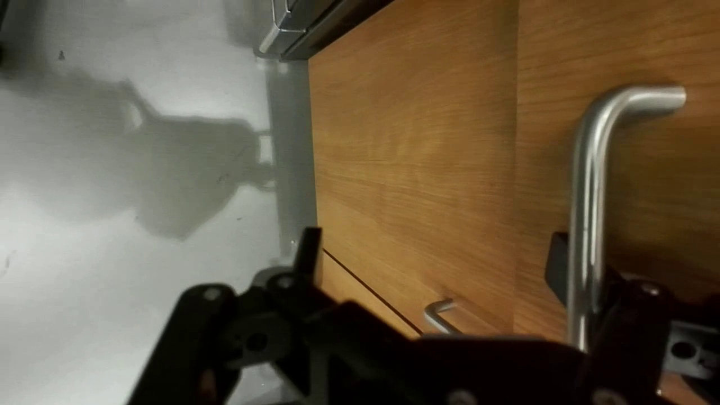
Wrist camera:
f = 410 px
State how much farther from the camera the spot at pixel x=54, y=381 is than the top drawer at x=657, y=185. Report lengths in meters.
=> 0.666
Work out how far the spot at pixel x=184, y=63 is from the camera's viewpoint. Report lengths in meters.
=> 0.793
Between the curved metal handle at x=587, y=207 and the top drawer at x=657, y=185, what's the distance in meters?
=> 0.031
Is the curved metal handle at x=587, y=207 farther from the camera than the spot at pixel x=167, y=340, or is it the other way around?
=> curved metal handle at x=587, y=207
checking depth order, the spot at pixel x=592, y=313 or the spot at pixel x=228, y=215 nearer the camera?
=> spot at pixel x=592, y=313
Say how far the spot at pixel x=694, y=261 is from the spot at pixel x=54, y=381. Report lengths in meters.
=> 1.026
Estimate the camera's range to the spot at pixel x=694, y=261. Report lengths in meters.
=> 0.127
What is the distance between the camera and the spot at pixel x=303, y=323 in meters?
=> 0.096
